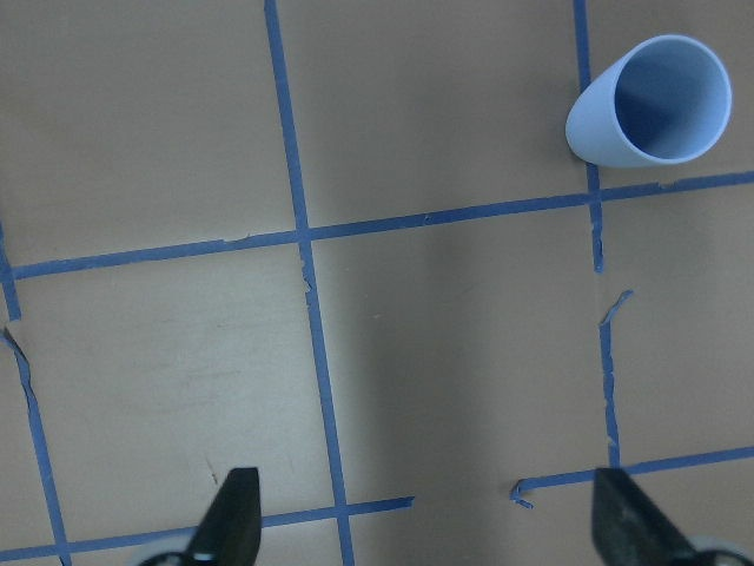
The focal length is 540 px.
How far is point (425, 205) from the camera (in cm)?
44.3
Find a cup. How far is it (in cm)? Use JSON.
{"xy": [655, 109], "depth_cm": 40.2}
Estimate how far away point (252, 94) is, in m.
0.43
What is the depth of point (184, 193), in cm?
43.4
